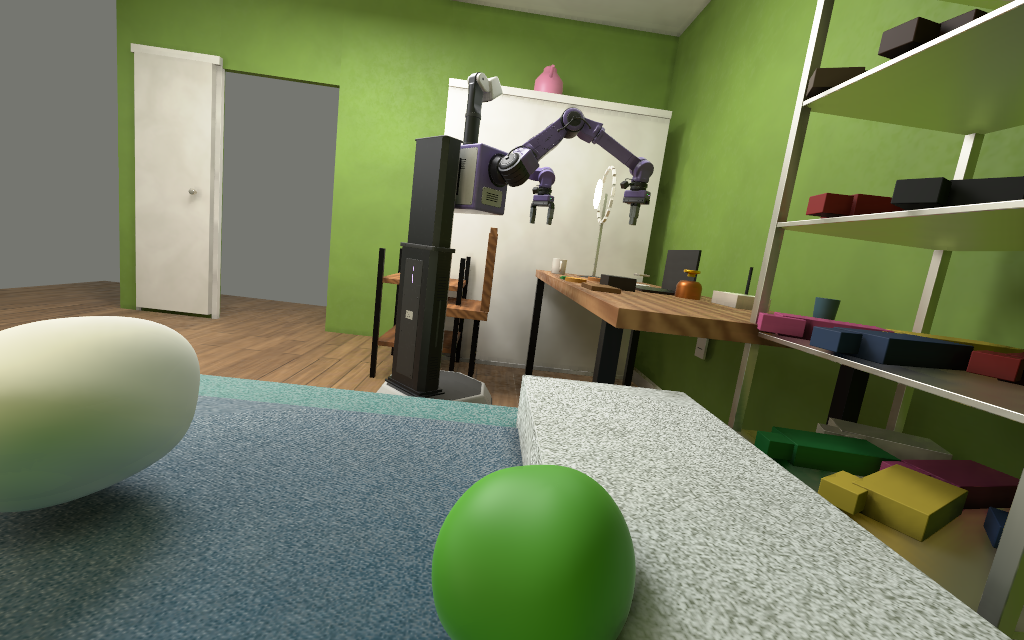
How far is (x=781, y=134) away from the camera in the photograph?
2000 mm

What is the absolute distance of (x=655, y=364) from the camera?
3.132 m

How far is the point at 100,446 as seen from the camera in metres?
0.452

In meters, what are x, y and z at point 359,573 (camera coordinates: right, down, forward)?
(-0.173, 0.288, 0.494)

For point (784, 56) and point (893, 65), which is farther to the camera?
point (784, 56)

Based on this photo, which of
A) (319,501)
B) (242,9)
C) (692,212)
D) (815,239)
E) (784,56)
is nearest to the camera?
(319,501)

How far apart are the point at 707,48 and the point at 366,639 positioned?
3548 millimetres

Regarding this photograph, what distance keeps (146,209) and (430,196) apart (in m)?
3.126

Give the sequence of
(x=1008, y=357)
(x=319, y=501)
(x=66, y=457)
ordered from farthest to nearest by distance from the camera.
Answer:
(x=1008, y=357), (x=319, y=501), (x=66, y=457)

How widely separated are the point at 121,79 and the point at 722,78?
4303mm

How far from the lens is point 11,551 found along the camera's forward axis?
0.464 m

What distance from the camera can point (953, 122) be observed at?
100.3 cm

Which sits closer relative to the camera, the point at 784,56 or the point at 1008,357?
the point at 1008,357

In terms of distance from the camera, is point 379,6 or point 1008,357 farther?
point 379,6

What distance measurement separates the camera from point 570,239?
3.154m

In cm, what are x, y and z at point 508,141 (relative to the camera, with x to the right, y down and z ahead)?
(-2.4, -124.1, 302.9)

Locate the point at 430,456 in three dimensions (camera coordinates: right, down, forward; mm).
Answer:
(-147, 246, 784)

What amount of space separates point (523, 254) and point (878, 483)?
2.543m

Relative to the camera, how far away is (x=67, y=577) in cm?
44.1

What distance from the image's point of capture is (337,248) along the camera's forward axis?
3.568 metres

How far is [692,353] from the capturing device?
260.1 cm

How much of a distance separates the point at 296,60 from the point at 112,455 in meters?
3.775

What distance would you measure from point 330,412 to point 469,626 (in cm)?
69.8
